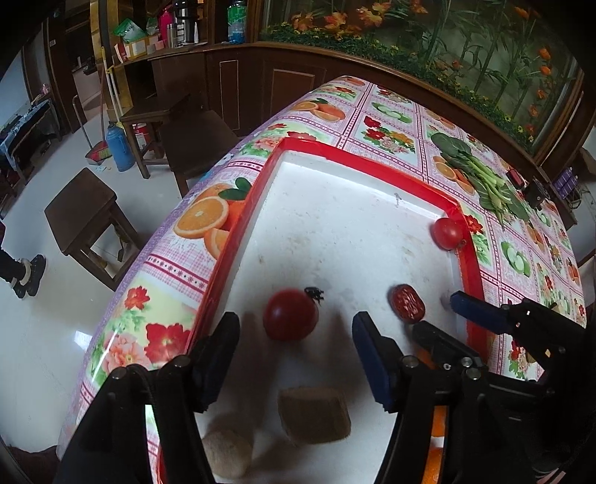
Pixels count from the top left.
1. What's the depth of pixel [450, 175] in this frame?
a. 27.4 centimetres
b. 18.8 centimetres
a. 27.4 centimetres
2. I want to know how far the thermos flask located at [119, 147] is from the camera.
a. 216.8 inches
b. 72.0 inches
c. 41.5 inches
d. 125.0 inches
c. 41.5 inches
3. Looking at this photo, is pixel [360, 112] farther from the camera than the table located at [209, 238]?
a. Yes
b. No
a. Yes
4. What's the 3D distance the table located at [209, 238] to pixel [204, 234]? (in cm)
0.6 centimetres
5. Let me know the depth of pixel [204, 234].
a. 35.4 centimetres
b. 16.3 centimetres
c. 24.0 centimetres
b. 16.3 centimetres
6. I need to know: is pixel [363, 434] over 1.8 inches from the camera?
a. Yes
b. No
a. Yes
